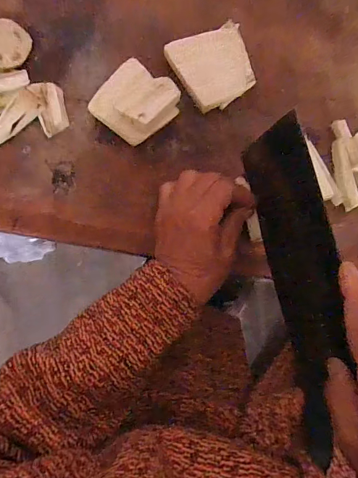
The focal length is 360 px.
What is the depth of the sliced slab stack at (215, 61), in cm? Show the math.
Opposite edges: (198, 34), (224, 108)
Real span ≈ 7.9 cm
Span in the image = √((224 − 198)² + (108 − 34)²) = 78 px
Distance from the camera = focal length × real span ÷ span in the image = 360 × 7.9 ÷ 78 = 36.5 cm
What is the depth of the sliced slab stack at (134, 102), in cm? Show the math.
Opposite edges: (108, 78), (167, 124)
Real span ≈ 7.2 cm
Span in the image = √((167 − 108)² + (124 − 78)²) = 75 px
Distance from the camera = focal length × real span ÷ span in the image = 360 × 7.2 ÷ 75 = 34.6 cm
